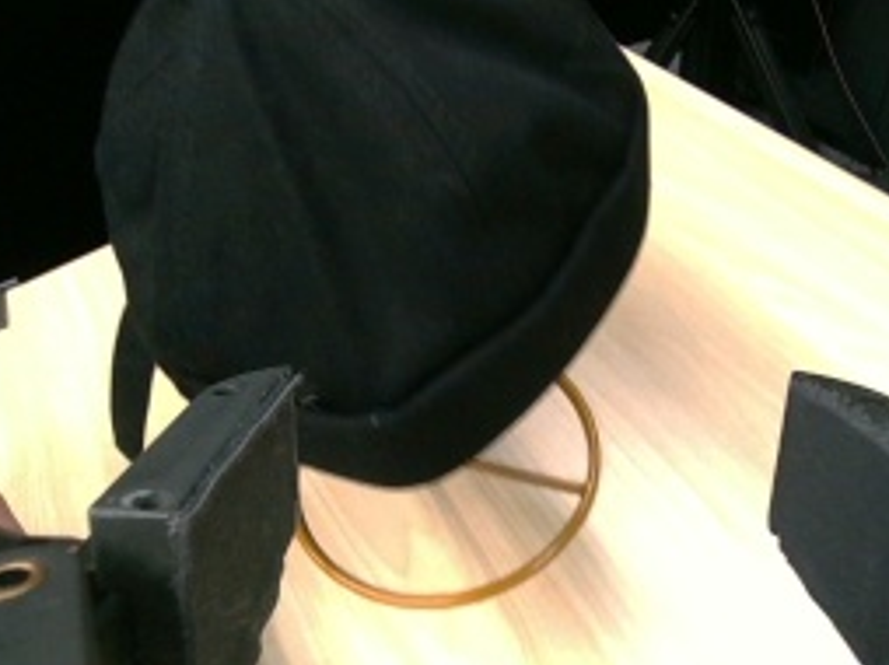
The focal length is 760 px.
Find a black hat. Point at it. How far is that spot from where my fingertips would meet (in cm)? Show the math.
Where the fingertips would meet: pixel (520, 404), depth ≈ 11.2 cm
Black hat: pixel (369, 187), depth ≈ 17.5 cm
Forward = object depth − fingertip depth = 17.5 − 11.2 = 6.3 cm
Right of the fingertips ≈ -3.0 cm
Down from the fingertips ≈ -4.6 cm
Distance = √(forward² + right² + down²) = √(6.3² + (-3.0)² + (-4.6)²) = 8.4 cm
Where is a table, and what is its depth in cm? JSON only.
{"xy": [698, 638], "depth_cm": 31.0}
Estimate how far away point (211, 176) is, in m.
0.18
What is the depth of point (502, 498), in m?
0.37
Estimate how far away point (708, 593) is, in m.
0.32
